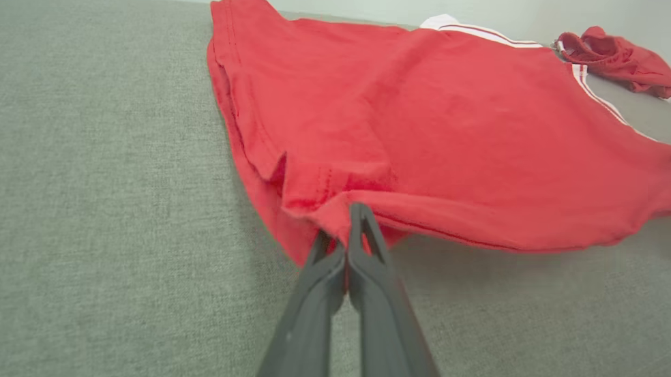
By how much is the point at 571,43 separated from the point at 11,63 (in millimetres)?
670

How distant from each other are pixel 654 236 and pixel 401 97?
23.9 cm

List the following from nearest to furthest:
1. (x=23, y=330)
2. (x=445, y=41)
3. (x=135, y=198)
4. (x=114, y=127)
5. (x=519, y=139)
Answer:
(x=23, y=330) → (x=135, y=198) → (x=114, y=127) → (x=519, y=139) → (x=445, y=41)

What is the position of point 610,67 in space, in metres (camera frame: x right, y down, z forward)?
(0.388, -0.171, 0.449)

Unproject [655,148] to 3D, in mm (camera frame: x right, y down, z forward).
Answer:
(339, -43, 330)

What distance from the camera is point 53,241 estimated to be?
0.151 metres

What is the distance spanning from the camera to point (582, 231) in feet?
0.732

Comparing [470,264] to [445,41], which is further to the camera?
[445,41]

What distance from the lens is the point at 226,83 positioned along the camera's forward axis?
245 millimetres

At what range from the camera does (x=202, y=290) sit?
0.501ft

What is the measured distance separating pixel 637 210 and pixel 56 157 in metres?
0.405

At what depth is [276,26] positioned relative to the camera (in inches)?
13.24

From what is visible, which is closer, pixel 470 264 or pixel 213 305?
pixel 213 305

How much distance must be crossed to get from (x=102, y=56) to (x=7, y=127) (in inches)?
3.67

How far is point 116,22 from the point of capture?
0.978ft

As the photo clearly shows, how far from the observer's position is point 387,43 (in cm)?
37.5

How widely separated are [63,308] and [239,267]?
7.5 centimetres

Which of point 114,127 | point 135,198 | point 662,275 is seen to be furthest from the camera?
point 662,275

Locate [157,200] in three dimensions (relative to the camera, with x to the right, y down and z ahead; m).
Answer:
(-0.094, 0.006, 0.176)

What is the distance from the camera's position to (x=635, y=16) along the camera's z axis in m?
0.833

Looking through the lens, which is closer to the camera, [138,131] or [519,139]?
[138,131]

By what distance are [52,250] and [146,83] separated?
0.440 feet

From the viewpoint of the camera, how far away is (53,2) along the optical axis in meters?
0.312
